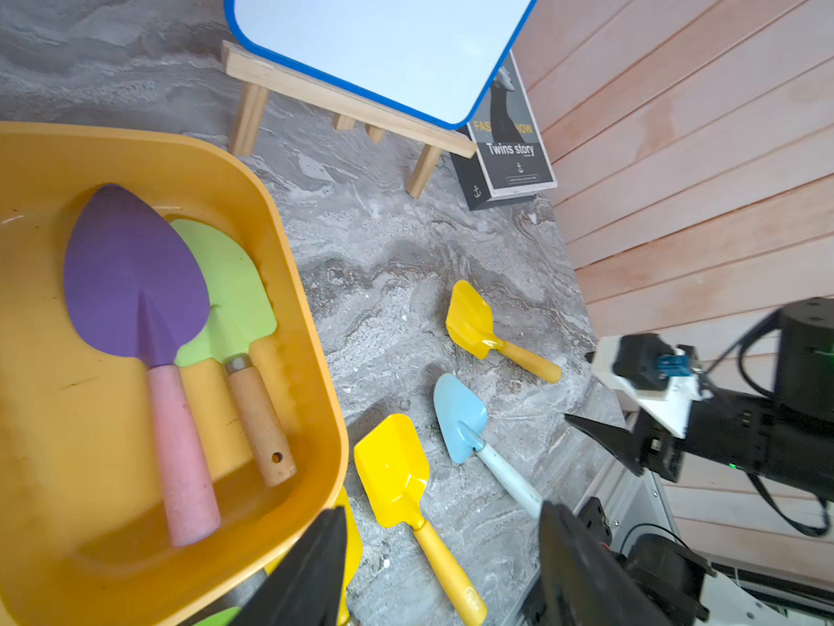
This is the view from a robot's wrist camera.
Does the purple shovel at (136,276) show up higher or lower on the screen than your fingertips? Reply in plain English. The purple shovel at (136,276) is higher in the photo.
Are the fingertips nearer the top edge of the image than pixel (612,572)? Yes.
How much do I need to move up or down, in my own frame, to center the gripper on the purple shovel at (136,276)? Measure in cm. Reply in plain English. 1 centimeter up relative to the gripper axis.
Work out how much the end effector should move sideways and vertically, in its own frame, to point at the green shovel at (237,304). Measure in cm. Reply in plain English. The gripper should go 15 centimeters to the left and 2 centimeters down.
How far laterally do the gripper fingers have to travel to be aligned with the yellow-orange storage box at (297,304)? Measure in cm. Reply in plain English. Probably 10 centimeters to the left.
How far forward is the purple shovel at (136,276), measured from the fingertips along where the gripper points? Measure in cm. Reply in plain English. Looks like 15 centimeters.
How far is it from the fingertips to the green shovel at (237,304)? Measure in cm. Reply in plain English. About 23 centimeters straight-line.
